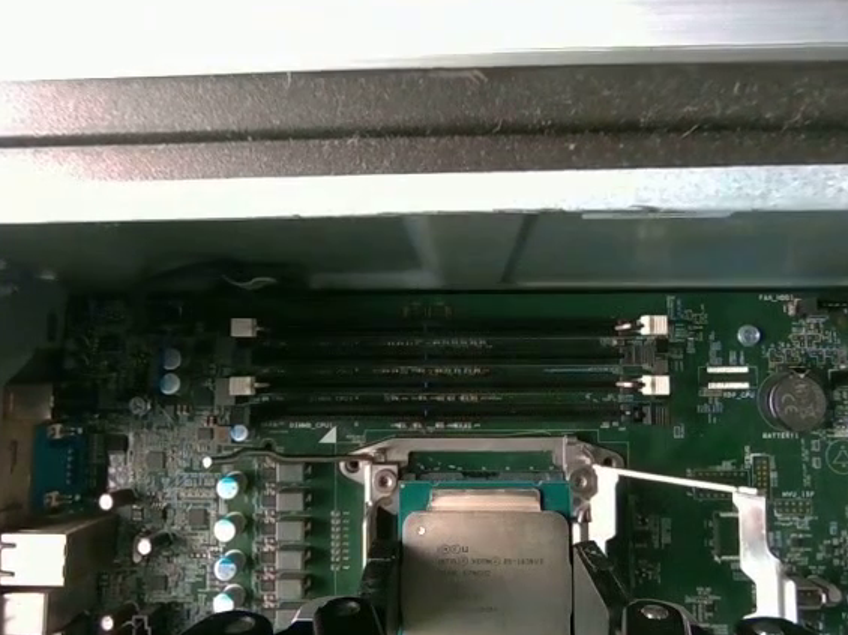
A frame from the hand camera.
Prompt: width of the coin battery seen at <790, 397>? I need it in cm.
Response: It's about 2.4 centimetres across.

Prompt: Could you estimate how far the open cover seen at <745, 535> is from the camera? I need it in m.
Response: 0.164 metres, roughly.

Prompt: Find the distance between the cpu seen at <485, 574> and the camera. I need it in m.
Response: Maybe 0.145 metres.

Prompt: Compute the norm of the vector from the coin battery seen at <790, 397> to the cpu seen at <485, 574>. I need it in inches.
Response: They're about 5.3 inches apart.

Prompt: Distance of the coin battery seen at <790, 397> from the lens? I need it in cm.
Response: Maybe 21.0 centimetres.

